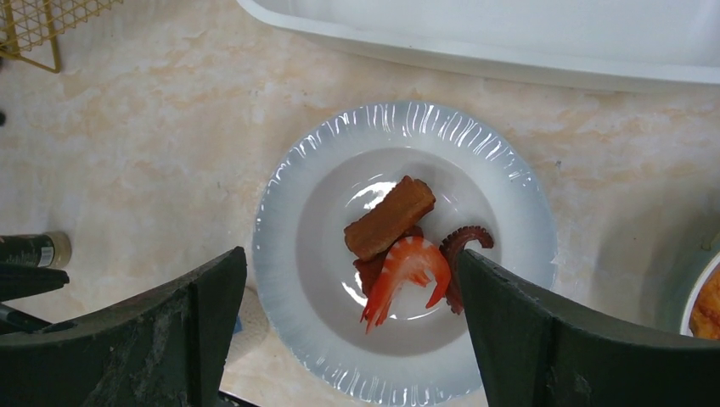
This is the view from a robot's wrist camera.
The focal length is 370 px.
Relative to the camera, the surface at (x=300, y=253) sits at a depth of 278 mm.
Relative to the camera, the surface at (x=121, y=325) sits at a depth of 73 mm.
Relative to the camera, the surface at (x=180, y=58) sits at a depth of 346 mm.
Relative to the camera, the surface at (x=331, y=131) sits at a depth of 267 mm.
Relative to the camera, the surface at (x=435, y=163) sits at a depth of 260 mm.
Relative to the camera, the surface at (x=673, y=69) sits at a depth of 182 mm.
